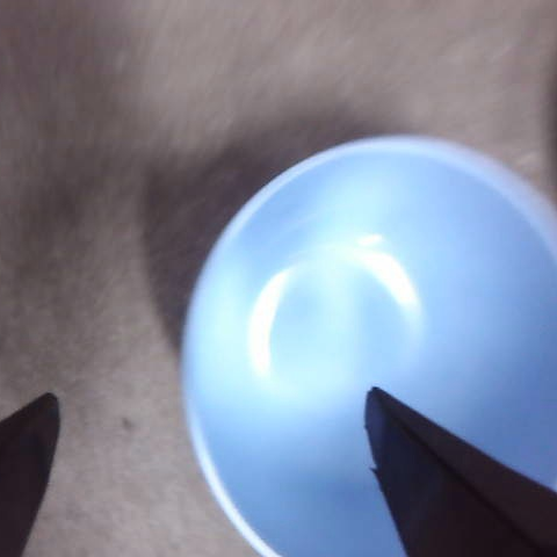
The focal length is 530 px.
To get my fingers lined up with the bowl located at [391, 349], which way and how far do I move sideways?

Right: 2.7 in.

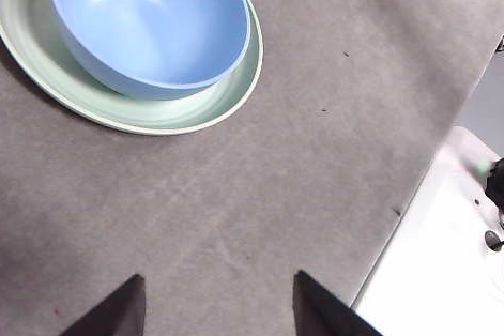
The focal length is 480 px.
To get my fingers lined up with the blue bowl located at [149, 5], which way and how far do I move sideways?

Left: 2.3 in.

